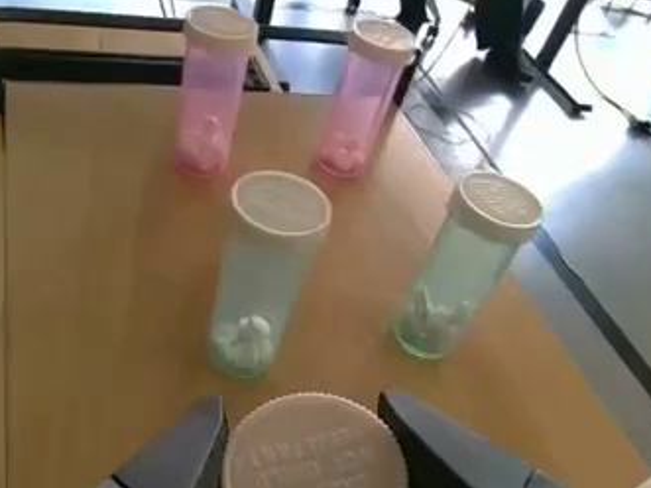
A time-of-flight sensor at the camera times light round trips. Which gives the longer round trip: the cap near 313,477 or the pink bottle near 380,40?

the pink bottle

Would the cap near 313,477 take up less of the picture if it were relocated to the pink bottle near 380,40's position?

yes

